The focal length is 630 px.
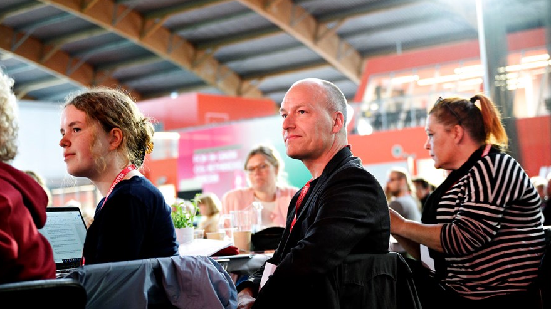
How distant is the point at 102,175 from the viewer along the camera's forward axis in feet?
6.01

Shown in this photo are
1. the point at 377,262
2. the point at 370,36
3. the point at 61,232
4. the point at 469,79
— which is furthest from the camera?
the point at 370,36

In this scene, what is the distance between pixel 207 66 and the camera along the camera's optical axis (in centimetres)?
1834

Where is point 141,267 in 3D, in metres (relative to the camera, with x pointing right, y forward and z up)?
(-0.31, 1.46, -0.26)

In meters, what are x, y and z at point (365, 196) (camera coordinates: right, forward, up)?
(0.24, 1.68, -0.11)

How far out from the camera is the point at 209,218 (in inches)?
219

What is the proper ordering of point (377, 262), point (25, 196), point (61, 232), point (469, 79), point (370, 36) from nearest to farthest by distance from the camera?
point (25, 196), point (377, 262), point (61, 232), point (469, 79), point (370, 36)

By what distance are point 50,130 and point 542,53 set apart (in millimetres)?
12495

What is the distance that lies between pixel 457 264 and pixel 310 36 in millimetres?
14134

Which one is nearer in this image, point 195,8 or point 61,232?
point 61,232

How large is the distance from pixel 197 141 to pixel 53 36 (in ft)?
19.1

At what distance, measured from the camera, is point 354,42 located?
17605 mm

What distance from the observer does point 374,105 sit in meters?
13.6

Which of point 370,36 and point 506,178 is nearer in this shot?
point 506,178

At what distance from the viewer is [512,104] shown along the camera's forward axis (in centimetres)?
1010

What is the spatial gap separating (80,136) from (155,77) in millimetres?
19329

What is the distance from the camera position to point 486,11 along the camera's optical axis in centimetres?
868

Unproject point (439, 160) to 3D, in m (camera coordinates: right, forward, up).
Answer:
(0.60, 2.29, -0.02)

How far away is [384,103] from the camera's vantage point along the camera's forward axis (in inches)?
530

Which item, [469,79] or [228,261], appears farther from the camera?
[469,79]

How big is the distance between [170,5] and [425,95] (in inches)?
265

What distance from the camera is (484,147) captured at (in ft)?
7.25

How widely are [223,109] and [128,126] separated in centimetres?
1538
